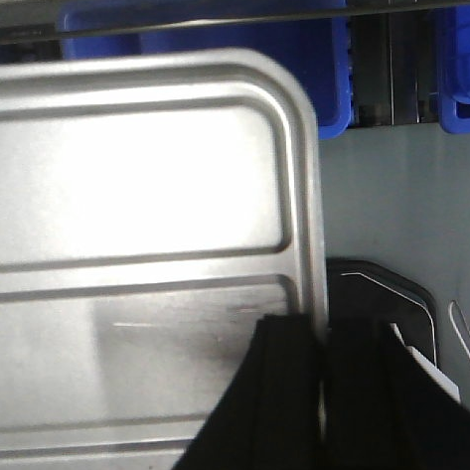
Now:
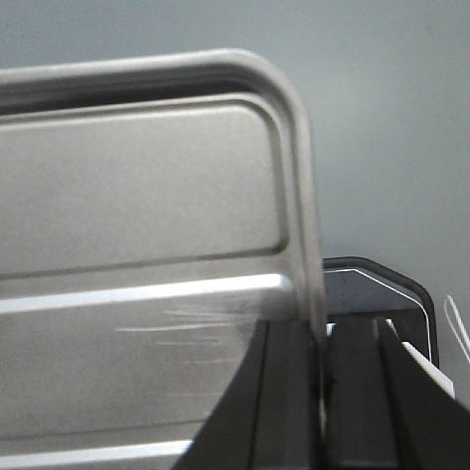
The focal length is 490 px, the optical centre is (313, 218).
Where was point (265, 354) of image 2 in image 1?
on the gripper
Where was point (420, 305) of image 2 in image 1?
[426, 310]
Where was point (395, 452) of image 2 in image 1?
on the gripper
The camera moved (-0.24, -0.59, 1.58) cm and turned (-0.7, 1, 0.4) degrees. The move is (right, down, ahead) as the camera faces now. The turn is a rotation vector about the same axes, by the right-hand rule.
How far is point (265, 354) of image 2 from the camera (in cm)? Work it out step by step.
In image 1: it moves with the camera, so can't triangulate
Depth by eye ≈ 10.2 cm
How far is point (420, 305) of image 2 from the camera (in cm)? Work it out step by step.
In image 1: (426, 310)
Lens distortion: small
With the camera's turn undone = (426, 310) rotated by (0.7, -1, -0.4) degrees = (417, 303)
Shift in x = 417 − 420 = -3 px, too small to triangulate
Depth by eye ≈ 82.3 cm
